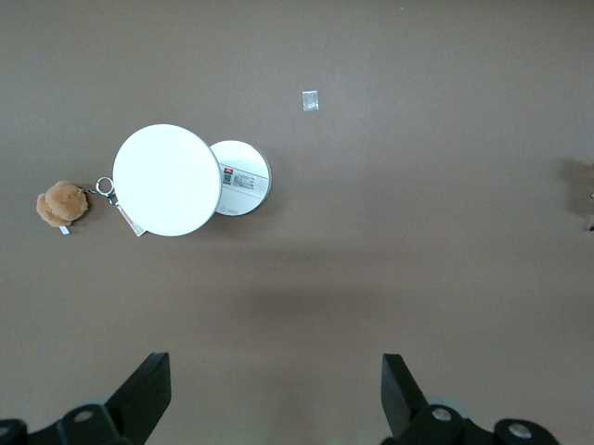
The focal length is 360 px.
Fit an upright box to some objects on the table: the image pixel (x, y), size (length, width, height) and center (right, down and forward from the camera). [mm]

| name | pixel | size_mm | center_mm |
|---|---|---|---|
| brown plush keychain | [64, 202] | [74, 62, 40] | [-384, -30, 595] |

